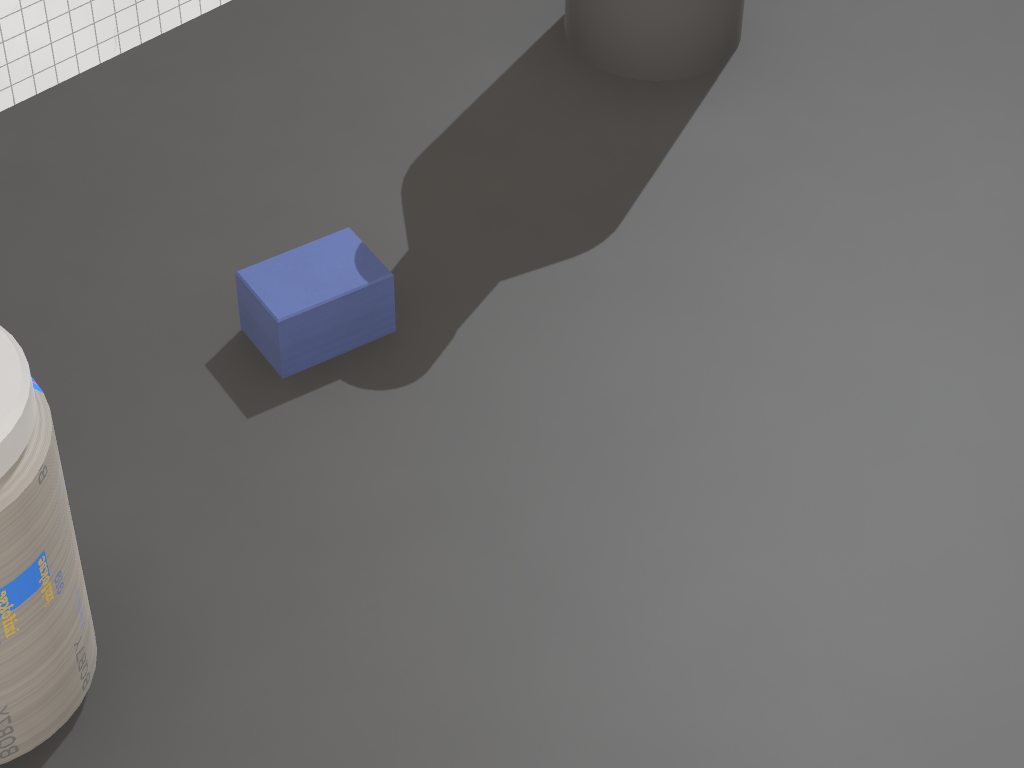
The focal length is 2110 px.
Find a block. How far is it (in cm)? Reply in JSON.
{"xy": [316, 302], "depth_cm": 73.4}
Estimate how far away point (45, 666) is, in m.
0.608
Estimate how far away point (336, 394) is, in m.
0.741
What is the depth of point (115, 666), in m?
0.653
